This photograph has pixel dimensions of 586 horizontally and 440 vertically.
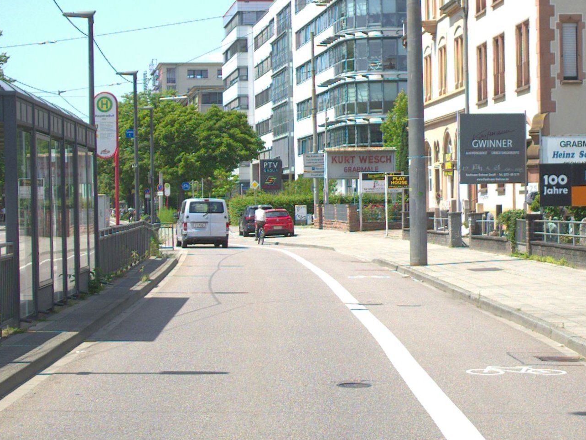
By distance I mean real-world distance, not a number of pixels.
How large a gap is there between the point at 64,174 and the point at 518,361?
280 inches

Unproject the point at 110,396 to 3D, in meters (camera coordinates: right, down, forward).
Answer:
(-1.43, 1.37, 12.23)

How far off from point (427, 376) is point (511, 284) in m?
12.6

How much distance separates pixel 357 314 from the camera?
21.0 metres

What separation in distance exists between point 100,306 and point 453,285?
30.5 feet

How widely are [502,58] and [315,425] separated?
1890 inches

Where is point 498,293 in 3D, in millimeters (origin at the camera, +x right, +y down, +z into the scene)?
(3145, 1120, 23900)

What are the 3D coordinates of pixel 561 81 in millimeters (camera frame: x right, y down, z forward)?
(8479, -4346, 49212)

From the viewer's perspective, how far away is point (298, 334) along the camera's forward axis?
58.3 ft

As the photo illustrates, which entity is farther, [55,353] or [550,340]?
[550,340]

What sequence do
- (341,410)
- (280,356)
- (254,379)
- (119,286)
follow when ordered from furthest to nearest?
(119,286)
(280,356)
(254,379)
(341,410)

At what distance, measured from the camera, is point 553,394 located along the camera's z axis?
1235 centimetres

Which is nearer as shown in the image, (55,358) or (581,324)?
(55,358)

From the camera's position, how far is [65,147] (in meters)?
19.8

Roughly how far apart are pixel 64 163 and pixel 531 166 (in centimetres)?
3148

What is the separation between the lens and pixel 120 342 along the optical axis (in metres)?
16.8

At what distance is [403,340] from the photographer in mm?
17160

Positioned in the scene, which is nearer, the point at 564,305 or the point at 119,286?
the point at 564,305

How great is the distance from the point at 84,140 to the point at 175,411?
11.8 m

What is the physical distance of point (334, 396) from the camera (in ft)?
40.4

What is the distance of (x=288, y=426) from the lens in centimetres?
1052

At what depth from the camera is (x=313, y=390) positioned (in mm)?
12612

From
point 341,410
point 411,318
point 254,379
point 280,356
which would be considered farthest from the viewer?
point 411,318
